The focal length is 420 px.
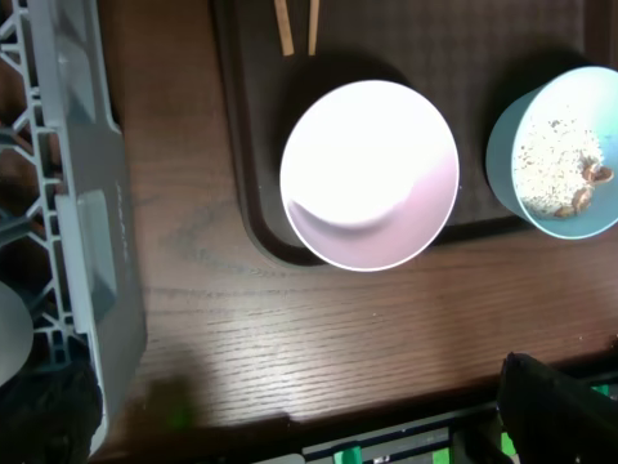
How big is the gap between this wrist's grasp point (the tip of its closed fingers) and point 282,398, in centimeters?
25.8

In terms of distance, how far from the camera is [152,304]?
0.969ft

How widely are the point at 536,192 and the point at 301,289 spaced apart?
200mm

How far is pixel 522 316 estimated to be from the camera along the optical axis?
0.372 m

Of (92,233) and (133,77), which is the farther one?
(133,77)

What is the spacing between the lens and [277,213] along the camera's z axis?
0.999 feet

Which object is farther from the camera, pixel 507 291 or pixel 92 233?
pixel 507 291

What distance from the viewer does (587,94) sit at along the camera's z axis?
31.8 cm

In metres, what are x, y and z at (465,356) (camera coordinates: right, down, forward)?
(0.135, 0.108, 0.366)

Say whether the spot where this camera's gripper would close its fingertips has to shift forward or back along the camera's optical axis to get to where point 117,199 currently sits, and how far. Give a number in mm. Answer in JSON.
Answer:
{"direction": "forward", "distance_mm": 150}

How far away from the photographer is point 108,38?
25.8cm

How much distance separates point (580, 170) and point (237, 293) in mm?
283

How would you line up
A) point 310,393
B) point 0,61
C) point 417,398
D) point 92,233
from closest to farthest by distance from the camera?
point 92,233, point 0,61, point 310,393, point 417,398

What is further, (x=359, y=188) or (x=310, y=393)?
(x=310, y=393)

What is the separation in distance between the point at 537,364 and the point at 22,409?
0.096 m

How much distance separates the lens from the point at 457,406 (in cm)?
36.3

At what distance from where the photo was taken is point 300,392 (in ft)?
1.099

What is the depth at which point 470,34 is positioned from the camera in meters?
0.313

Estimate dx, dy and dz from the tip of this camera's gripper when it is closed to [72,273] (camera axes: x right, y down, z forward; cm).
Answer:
(-10.2, -1.5, 8.9)

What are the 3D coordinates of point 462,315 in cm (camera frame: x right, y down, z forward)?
(12.9, 7.0, 35.8)

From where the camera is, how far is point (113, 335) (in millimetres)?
221

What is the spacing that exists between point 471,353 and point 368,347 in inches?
3.79

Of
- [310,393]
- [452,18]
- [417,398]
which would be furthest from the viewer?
[417,398]

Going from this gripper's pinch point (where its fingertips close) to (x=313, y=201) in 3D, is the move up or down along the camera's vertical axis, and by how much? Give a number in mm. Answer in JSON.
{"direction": "up", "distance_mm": 56}

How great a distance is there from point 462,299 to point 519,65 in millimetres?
190

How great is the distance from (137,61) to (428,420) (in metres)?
0.354

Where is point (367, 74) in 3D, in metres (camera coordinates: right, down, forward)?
(0.041, -0.113, 0.300)
